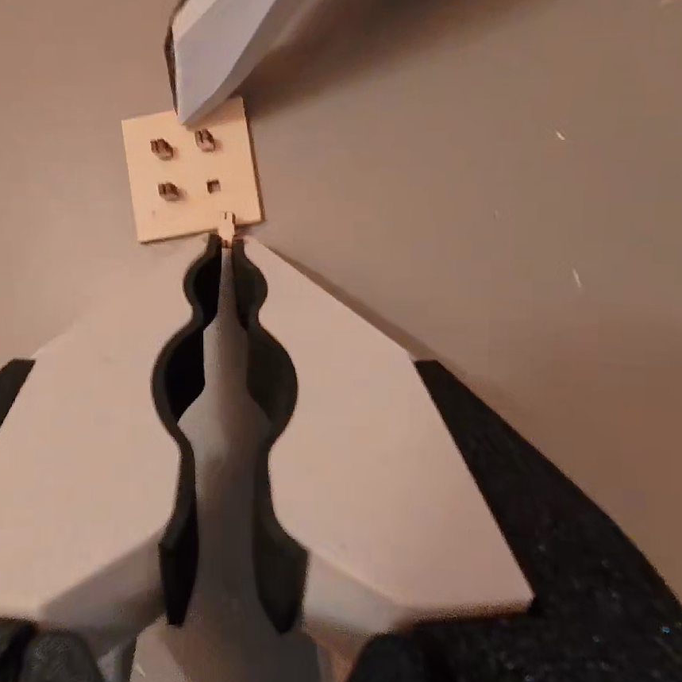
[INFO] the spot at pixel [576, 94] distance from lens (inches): 6.3
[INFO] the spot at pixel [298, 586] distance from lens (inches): 2.9
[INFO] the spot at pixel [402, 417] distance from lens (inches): 3.6
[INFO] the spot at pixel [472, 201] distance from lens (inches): 6.3
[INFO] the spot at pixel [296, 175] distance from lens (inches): 6.2
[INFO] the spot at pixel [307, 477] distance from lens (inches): 3.1
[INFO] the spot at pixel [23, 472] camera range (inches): 2.9
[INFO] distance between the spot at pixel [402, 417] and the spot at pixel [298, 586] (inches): 1.1
